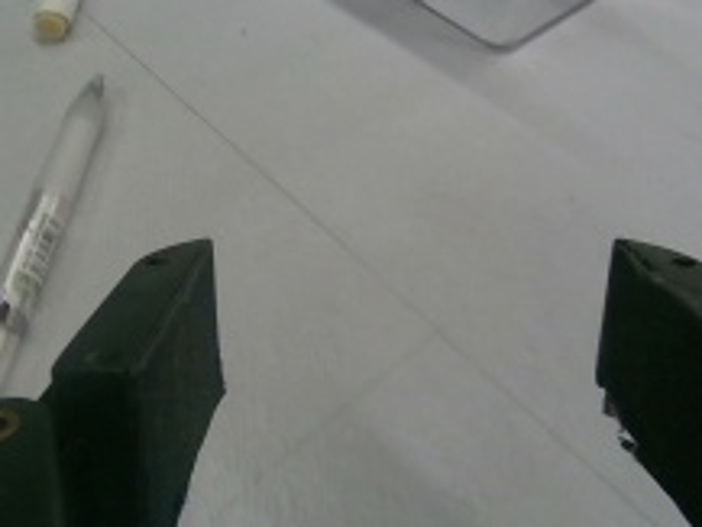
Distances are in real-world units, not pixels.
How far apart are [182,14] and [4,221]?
10.6 cm

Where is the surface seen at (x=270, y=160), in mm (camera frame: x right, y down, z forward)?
(-25, -32, 214)

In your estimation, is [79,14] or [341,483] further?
[79,14]

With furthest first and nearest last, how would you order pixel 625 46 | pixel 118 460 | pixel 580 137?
pixel 625 46, pixel 580 137, pixel 118 460

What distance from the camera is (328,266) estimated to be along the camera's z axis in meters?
0.19

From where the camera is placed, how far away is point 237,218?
201 millimetres

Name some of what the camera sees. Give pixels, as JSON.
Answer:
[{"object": "clear pen", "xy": [21, 289]}]

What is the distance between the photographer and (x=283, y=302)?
18.4 centimetres

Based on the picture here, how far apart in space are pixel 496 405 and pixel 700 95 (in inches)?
5.36

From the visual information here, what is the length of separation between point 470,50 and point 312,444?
0.15 metres

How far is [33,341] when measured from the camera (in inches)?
7.01

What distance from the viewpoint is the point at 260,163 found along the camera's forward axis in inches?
8.40

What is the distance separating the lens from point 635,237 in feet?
0.65

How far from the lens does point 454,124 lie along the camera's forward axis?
223mm

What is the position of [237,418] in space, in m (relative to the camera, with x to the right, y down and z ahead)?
(-0.026, 0.036, 0.165)

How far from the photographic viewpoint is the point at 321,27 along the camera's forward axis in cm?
25.3

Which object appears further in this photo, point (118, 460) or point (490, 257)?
point (490, 257)

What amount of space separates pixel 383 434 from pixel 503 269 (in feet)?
0.19
